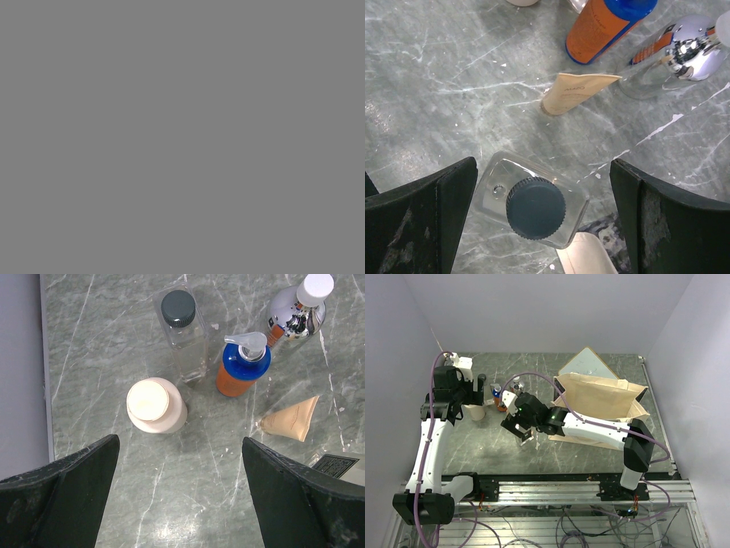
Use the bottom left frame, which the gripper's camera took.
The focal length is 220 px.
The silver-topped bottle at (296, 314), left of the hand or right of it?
right
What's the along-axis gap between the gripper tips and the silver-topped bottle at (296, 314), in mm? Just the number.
181
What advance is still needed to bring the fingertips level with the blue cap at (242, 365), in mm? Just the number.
123
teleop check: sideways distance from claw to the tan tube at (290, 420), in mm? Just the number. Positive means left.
-130
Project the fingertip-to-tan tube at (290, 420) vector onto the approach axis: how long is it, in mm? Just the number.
87
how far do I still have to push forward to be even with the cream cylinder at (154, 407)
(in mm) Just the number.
78
